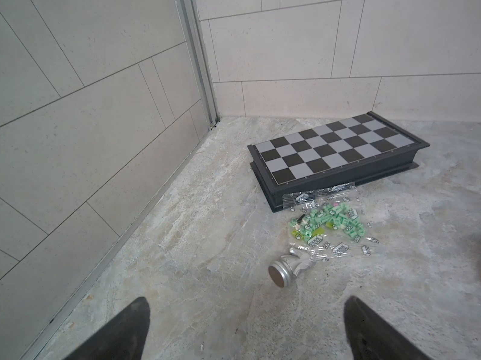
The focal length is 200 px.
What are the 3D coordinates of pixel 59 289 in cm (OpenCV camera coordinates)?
(-25.6, 14.6, 28.5)

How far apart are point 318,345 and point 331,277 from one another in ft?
0.21

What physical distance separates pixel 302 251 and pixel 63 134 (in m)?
0.35

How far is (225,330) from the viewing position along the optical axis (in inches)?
7.76

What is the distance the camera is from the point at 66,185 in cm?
28.9

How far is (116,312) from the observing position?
0.740 ft

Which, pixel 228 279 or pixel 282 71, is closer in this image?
pixel 228 279

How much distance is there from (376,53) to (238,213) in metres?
0.40

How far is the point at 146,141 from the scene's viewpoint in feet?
1.33

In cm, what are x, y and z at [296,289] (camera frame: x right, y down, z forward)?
(6.2, 11.3, 21.4)

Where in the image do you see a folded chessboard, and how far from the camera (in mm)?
(335, 150), 318 mm

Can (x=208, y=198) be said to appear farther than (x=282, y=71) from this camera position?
No

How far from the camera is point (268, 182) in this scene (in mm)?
289

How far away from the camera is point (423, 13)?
1.146 ft

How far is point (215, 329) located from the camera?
0.653ft

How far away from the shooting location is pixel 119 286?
248 mm

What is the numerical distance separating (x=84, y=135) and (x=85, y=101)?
0.05 meters

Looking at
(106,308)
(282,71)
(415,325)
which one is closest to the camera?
(415,325)
